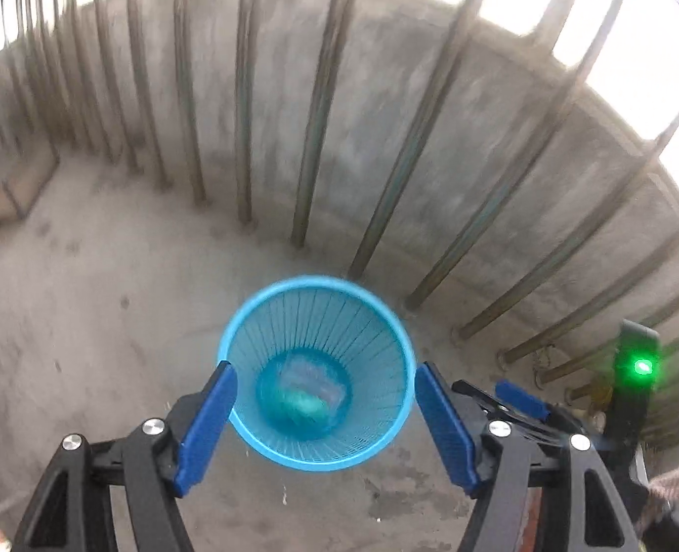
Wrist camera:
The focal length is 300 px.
Is the spot at pixel [286, 118] in front of the spot at pixel [505, 142], as seen from the camera? Return JSON.
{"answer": false}
Report the depth value at the spot at pixel [406, 513]. Give it in inches. Return JSON.
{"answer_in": 17.2}
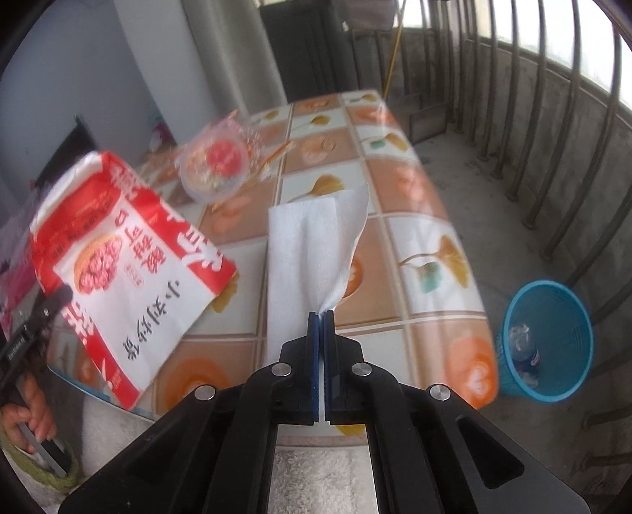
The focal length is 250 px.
Is the spot at pixel [413, 101] in front of the spot at pixel [414, 405], as seen from the camera? Return JSON.
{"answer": false}
Report the depth value at the spot at pixel [155, 342]. Give it in inches. Return JSON.
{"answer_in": 5.9}
